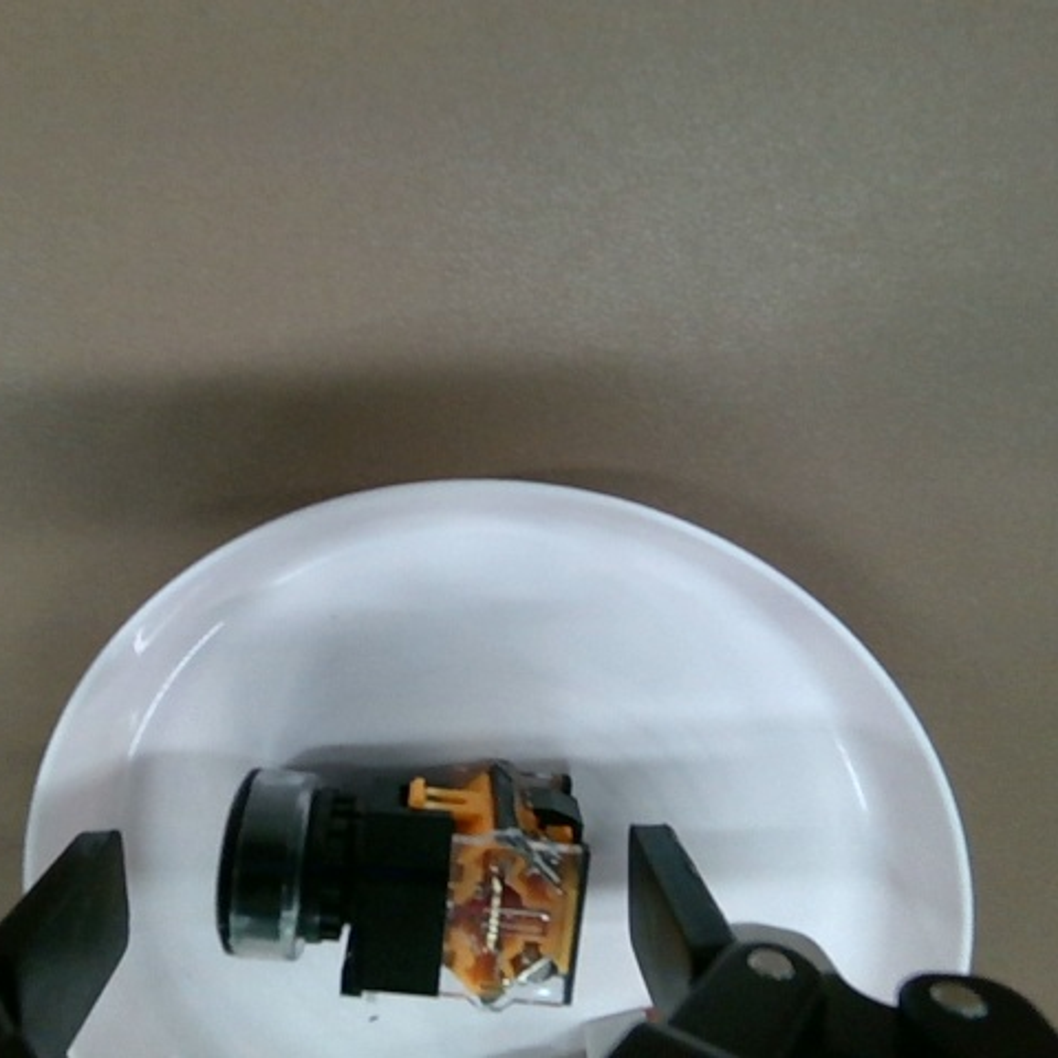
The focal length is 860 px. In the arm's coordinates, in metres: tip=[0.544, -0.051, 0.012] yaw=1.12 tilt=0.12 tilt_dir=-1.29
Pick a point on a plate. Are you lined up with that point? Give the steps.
Plate: at (538, 627)
Going straight down, the gripper lands at: (376, 842)
Error right in the picture ~ 0.031 m
Error up in the picture ~ 0.039 m
Picture right, in the arm's axes = (cos(yaw), sin(yaw)) = (cos(1.12), sin(1.12)) = (0.436, 0.900)
Picture up, in the arm's axes = (-sin(yaw), cos(yaw)) = (-0.900, 0.436)
Move = error right * picture right + error up * picture up = 0.031 * (0.436, 0.900) + 0.039 * (-0.900, 0.436) = (-0.022, 0.045) m
Target = tip + move = (0.544, -0.051) + (-0.022, 0.045) = (0.522, -0.006) m
Distance to move = sqrt((-0.022)**2 + 0.045**2) = 0.050 m
Lined up (within 0.02 m)? 0.050 >= 0.02, so no
